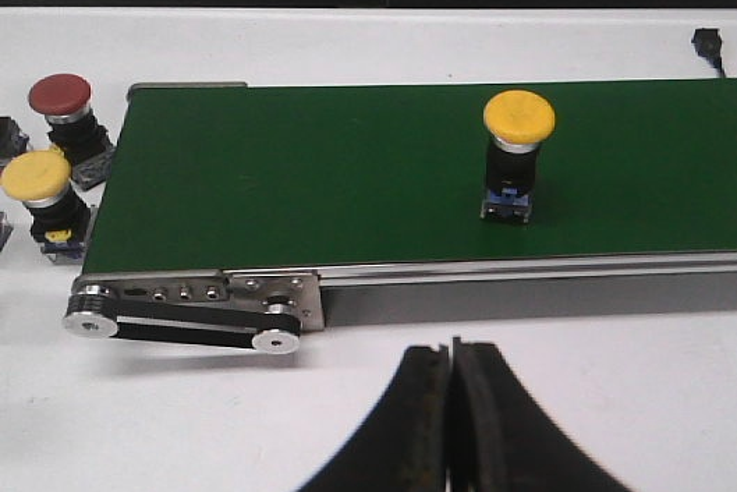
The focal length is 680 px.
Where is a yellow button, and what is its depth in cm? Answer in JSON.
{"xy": [518, 116], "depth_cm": 35.1}
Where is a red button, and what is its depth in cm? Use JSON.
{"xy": [63, 92], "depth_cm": 44.9}
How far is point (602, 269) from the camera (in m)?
0.411
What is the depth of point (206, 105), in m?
0.457
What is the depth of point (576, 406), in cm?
42.0
